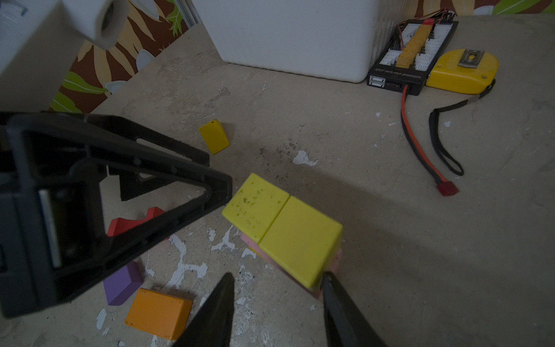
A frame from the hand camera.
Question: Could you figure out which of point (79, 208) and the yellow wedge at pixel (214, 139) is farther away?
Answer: yellow wedge at pixel (214, 139)

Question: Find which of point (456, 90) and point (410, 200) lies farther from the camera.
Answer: point (456, 90)

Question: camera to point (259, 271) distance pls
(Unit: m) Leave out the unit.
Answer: 0.190

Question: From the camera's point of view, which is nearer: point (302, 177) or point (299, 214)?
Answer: point (299, 214)

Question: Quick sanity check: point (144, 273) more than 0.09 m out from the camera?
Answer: yes

